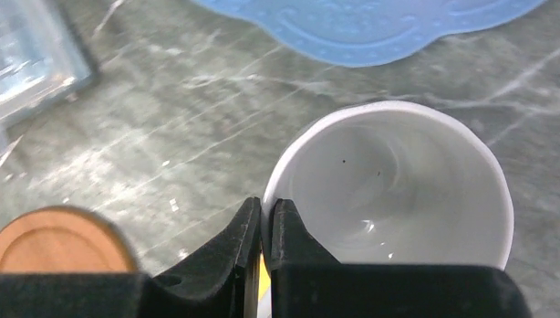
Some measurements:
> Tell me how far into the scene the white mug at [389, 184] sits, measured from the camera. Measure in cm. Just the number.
21.1
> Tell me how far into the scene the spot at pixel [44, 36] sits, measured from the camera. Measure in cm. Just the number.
18.5
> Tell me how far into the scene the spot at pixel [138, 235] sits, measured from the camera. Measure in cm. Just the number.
23.2
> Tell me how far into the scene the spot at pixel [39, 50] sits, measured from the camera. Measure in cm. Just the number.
18.4
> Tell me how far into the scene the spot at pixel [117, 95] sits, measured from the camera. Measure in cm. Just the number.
22.5
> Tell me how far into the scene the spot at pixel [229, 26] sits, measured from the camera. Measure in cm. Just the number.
21.9
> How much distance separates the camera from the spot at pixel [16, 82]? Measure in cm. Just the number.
18.7
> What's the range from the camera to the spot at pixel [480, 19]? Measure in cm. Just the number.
19.5
